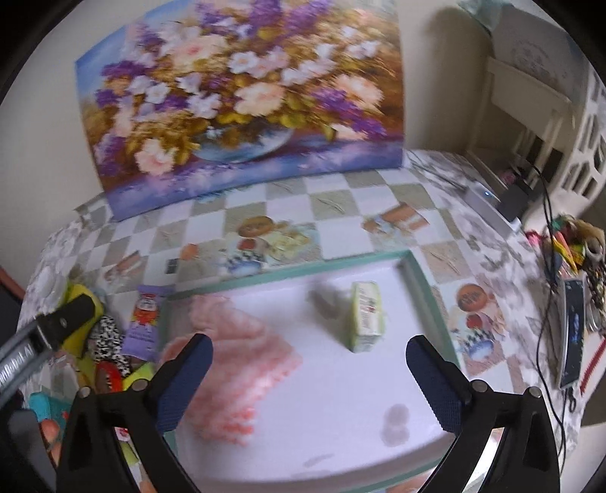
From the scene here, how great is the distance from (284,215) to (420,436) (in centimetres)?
32.7

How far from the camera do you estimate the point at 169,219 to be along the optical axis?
0.351 meters

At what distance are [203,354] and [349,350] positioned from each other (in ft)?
0.539

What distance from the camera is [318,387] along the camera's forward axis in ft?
0.671

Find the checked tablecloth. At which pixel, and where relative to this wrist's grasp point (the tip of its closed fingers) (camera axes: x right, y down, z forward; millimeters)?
(341, 200), offset (51, -136, 211)

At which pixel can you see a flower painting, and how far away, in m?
[242,99], 0.280 m

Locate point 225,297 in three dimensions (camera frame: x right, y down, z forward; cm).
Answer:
(-9.4, 3.5, 25.5)

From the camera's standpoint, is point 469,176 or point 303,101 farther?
point 469,176

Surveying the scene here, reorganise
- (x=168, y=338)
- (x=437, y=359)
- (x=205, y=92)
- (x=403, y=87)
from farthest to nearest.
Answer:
(x=403, y=87) > (x=205, y=92) > (x=168, y=338) > (x=437, y=359)

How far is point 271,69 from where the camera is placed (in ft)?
0.834

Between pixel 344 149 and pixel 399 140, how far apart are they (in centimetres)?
10.6

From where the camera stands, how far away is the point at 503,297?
0.776ft

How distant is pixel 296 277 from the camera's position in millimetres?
258

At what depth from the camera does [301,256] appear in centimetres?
29.0

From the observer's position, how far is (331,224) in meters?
0.315

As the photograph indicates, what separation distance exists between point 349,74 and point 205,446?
0.526 meters

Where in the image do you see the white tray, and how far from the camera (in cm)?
(412, 273), 25.3 cm

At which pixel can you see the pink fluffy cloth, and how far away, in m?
[235,364], 0.190 m

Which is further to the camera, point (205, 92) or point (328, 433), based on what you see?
point (205, 92)

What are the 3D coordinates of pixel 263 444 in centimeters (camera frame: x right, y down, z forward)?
(-4.2, 17.1, 17.4)

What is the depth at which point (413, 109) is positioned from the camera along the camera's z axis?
0.373 metres

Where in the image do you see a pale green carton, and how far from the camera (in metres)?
(365,316), 0.175 metres
